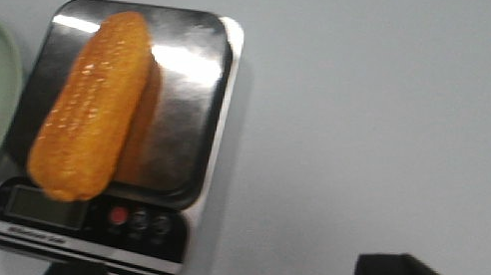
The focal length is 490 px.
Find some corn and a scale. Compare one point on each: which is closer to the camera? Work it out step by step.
Corn: at (75, 151), depth ≈ 28.7 cm
Scale: at (135, 229), depth ≈ 31.7 cm
Depths: 28.7 < 31.7
Closer: corn
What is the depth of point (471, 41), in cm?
36.5
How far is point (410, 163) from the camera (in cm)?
33.7
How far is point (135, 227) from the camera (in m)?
0.318
